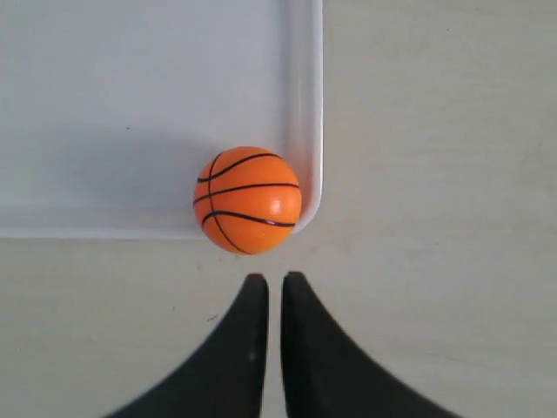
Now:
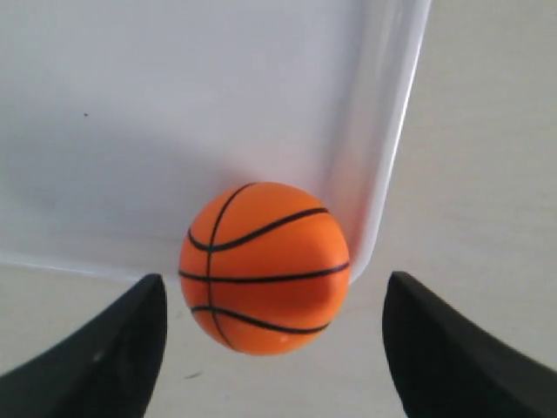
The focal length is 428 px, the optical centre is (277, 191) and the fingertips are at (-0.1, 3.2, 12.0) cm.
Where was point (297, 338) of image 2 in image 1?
[271, 232]
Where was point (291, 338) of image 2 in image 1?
[267, 232]
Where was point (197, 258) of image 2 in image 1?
[203, 187]
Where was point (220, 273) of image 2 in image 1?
[216, 190]
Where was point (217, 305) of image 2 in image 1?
[216, 209]
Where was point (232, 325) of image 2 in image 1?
[227, 221]
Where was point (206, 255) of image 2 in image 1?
[207, 183]
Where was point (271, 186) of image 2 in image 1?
[242, 146]
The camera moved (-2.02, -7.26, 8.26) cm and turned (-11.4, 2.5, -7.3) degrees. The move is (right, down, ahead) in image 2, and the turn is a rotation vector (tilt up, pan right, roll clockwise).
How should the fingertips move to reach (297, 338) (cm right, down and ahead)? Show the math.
Match in image 1: (271, 232)
Lens distortion: small
With the camera's turn undone = (271, 232) rotated by (11.4, -2.5, 7.3) degrees = (253, 144)
Disparity in y = 144 - 338 = -194 px
Pixels from centre = 144 - 191 = -47 px
Depth = (focal length · move down - pixels from centre · move ahead) / disparity = (428 · (-7.26) - (-47) · 8.26) / (-194) = (-3107.28 - (-388.22)) / (-194) = -2719.06 / (-194) = 14.0 cm
Right of the camera = (x - centre x) · depth / focal length = (297 - 277) · 14.0 / 428 = 0.7 cm
Down from the camera = (y - centre y) · depth / focal length = (338 - 191) · 14.0 / 428 = 4.8 cm
Offset = (right, down, depth) - fingertips = (0.7, 4.8, 14.0) - (-0.1, 3.2, 12.0) = (0.8, 1.6, 2.0) cm
Between the fingers? no
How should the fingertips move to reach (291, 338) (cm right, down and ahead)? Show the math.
Match in image 1: (267, 232)
Lens distortion: small
With the camera's turn undone = (267, 232) rotated by (11.4, -2.5, 7.3) degrees = (249, 144)
Disparity in y = 144 - 338 = -194 px
Pixels from centre = 144 - 191 = -47 px
Depth = (focal length · move down - pixels from centre · move ahead) / disparity = (428 · (-7.26) - (-47) · 8.26) / (-194) = (-3107.28 - (-388.22)) / (-194) = -2719.06 / (-194) = 14.0 cm
Right of the camera = (x - centre x) · depth / focal length = (291 - 277) · 14.0 / 428 = 0.5 cm
Down from the camera = (y - centre y) · depth / focal length = (338 - 191) · 14.0 / 428 = 4.8 cm
Offset = (right, down, depth) - fingertips = (0.5, 4.8, 14.0) - (-0.1, 3.2, 12.0) = (0.6, 1.6, 2.0) cm
Between the fingers? no
